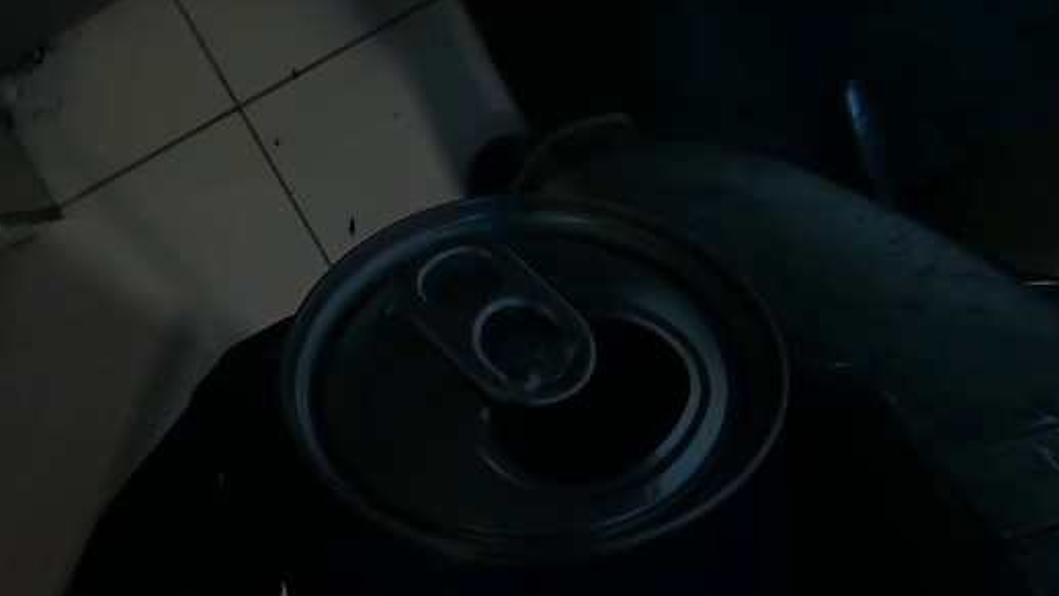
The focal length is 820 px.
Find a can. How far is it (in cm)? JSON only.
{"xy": [529, 388], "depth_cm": 7.4}
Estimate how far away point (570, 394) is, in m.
0.074
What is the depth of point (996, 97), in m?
0.539
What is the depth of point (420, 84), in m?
0.542
